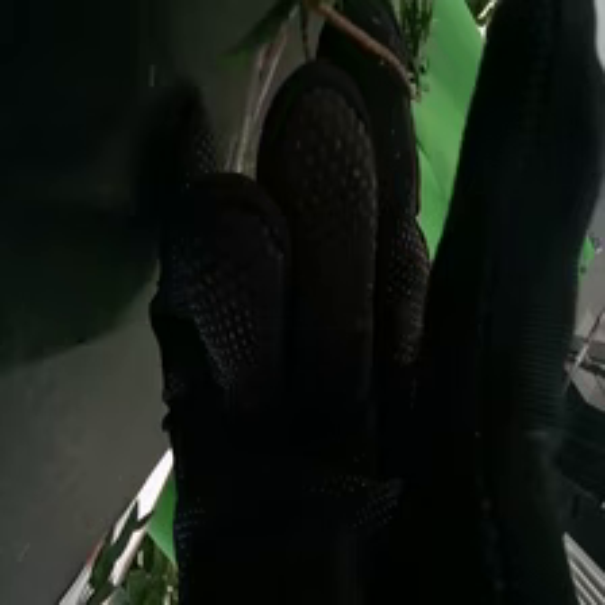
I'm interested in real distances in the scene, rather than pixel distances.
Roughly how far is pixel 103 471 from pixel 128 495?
8.9cm

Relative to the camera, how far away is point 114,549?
10.54 inches

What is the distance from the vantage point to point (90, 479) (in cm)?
16.3

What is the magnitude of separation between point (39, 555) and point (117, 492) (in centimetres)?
7.1

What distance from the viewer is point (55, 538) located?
0.507 ft

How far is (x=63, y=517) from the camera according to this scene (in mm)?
152

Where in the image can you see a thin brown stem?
[368,36]

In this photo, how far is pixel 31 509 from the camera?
0.401 feet

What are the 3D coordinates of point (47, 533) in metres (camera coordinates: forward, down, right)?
(0.144, 0.062, -0.123)

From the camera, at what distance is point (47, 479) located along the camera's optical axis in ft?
0.41

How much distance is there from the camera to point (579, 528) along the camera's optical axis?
219.7cm

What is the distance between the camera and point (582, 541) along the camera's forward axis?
212.4 cm

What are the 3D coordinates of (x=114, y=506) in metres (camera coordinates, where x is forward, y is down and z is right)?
(0.225, 0.086, -0.141)
